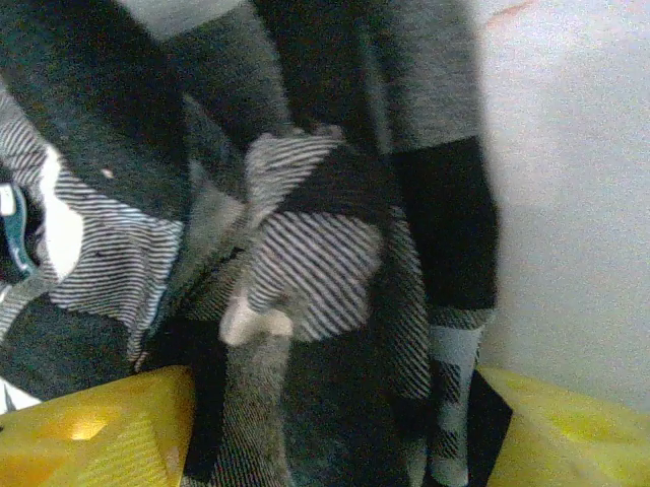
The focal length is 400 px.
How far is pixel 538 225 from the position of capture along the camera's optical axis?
0.08 m

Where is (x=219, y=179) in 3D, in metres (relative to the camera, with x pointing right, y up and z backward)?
(-0.022, 0.014, -0.087)

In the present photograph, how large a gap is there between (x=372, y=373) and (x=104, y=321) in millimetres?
62

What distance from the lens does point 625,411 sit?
0.07 metres

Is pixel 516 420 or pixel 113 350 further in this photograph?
pixel 113 350

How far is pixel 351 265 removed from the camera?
6.5cm

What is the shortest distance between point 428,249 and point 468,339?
0.02 metres

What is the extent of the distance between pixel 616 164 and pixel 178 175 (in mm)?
80

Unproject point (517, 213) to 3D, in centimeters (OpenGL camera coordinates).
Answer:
(4.0, 0.6, -8.1)

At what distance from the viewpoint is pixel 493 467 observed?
0.08 m

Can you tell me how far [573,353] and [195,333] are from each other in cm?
8.1

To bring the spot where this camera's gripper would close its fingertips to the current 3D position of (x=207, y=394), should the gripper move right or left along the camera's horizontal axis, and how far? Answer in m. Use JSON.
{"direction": "left", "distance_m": 0.026}

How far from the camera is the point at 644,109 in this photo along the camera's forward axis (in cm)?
6.6

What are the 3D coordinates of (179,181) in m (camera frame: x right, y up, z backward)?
(-0.028, 0.012, -0.077)

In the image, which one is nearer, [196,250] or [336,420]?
[336,420]

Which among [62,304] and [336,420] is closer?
[336,420]

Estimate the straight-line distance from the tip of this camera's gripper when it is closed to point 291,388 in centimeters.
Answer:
2.9

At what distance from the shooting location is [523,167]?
0.08 m

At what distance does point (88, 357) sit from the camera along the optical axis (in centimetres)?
8.8

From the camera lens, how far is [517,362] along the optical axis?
0.09 meters

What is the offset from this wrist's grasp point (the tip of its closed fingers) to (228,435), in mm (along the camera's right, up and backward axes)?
(-21, -6, 12)

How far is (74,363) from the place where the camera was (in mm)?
88

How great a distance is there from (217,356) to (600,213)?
0.268ft
